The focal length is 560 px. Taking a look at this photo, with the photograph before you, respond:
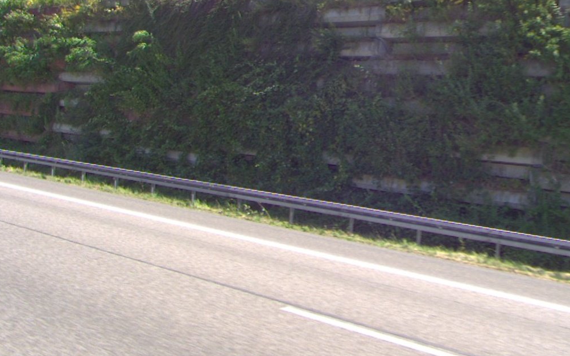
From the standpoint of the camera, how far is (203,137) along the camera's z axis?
22.2 metres

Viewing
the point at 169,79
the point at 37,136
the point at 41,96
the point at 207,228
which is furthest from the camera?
the point at 41,96

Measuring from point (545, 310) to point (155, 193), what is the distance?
14.5m

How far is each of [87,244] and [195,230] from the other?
343 centimetres

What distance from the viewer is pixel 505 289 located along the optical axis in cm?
900

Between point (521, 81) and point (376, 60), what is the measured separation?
5.01m

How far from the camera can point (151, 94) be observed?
24.7 m

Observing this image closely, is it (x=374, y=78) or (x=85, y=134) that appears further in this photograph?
(x=85, y=134)

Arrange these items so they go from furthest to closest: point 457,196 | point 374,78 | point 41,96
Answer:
point 41,96, point 374,78, point 457,196

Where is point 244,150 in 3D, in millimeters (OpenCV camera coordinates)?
(-1402, -957, 20895)

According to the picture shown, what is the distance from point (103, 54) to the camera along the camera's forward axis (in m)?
27.8

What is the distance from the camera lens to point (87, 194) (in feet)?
60.1

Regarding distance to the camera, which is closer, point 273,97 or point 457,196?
point 457,196

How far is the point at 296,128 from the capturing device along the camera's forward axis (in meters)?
19.5

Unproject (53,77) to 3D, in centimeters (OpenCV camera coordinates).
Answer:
(-1208, -514, 3185)

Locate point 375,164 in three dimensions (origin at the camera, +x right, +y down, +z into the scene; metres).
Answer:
(2.83, -0.43, 17.34)

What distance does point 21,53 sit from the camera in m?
31.3

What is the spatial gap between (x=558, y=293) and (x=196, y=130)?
15855 mm

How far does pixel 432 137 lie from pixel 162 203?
335 inches

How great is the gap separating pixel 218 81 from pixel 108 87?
6762 mm

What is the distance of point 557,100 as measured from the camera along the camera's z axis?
14411 mm

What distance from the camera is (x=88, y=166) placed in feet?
70.3

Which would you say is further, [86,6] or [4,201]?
[86,6]
